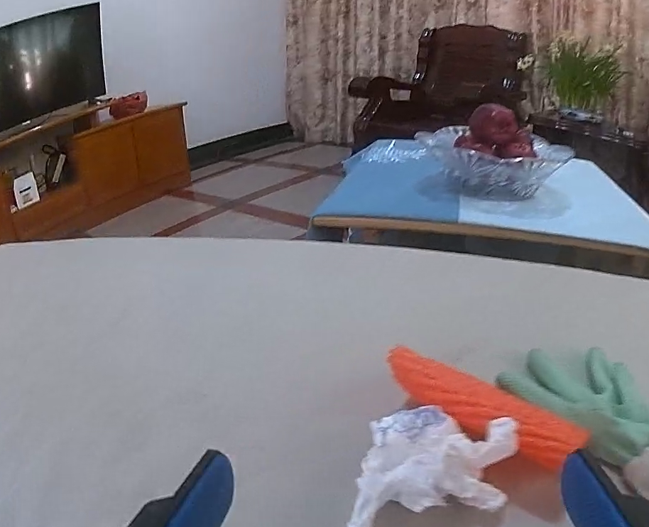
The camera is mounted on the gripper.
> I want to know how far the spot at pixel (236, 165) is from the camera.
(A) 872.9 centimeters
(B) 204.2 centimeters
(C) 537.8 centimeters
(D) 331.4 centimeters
(D) 331.4 centimeters
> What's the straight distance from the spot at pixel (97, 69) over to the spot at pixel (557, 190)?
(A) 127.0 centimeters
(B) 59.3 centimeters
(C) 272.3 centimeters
(C) 272.3 centimeters
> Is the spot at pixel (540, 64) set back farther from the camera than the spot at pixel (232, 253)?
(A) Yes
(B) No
(A) Yes
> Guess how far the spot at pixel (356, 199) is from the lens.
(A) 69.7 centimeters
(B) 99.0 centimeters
(A) 69.7 centimeters
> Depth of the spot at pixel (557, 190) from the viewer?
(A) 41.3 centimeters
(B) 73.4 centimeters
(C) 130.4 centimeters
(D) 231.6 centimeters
(B) 73.4 centimeters
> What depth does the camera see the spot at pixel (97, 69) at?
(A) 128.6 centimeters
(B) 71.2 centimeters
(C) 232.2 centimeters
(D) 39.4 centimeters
(C) 232.2 centimeters
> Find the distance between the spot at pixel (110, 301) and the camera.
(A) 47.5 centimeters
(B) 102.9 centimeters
(A) 47.5 centimeters
